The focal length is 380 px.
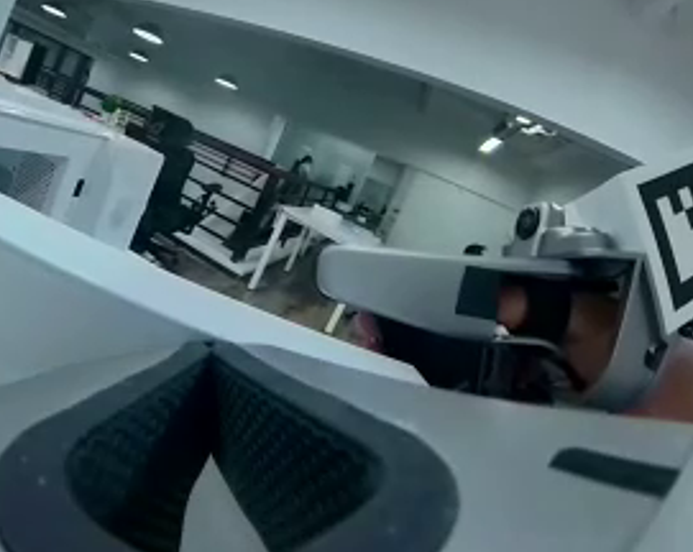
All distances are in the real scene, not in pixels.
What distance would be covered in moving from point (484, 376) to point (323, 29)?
3.434 m

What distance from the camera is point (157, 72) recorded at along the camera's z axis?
4.343 metres

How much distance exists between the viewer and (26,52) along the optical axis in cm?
224.4

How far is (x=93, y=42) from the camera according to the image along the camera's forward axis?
4008mm

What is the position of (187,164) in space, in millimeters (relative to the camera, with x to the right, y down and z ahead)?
(-889, -618, 2017)

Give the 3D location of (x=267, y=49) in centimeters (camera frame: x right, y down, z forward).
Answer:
(-86.6, -283.1, 425.9)

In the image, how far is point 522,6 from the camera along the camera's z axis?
2725 mm

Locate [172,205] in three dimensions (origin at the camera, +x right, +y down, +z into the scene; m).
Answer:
(-1.031, -0.394, 2.144)

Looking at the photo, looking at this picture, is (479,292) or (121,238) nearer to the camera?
(479,292)

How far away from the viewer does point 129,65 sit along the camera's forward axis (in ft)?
13.869

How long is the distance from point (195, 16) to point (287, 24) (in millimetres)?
1015

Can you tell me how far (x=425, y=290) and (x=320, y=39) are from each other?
11.145ft

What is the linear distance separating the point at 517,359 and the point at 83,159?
1.359 feet

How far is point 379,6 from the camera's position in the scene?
280.1cm

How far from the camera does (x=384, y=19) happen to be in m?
2.832

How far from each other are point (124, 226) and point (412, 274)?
0.408m

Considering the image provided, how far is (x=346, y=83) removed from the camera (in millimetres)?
4680

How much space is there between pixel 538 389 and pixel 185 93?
212.79 inches

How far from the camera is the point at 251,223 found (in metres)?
3.408
